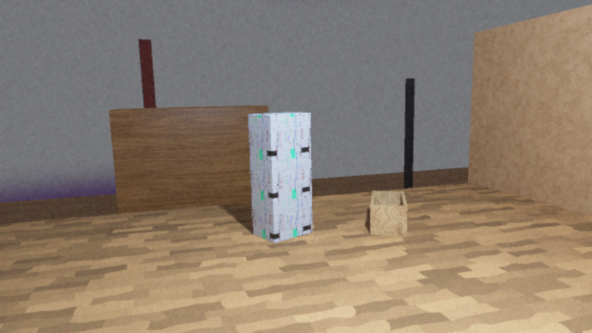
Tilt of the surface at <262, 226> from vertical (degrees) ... 0
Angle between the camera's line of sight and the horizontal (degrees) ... 9
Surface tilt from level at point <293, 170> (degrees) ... 90
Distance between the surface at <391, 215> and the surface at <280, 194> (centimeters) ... 22
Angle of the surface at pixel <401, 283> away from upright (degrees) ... 90
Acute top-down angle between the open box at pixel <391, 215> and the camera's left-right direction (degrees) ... 78
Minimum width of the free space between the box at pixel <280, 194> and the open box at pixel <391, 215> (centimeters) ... 12
